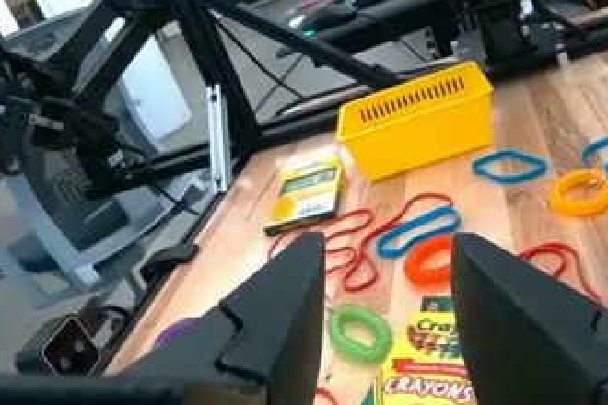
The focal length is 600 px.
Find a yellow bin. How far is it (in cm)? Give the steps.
Position in the image: (419, 122)
Opposite edges: (345, 144), (491, 99)
Apparent size = √((491 − 345)² + (144 − 99)²) = 153 px
Physical size ≈ 14.1 cm
Depth = focal length × physical size ÷ apparent size = 600 × 14.1 ÷ 153 = 55.3 cm
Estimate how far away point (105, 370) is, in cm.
45.6
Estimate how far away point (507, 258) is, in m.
0.091
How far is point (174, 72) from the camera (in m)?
4.676
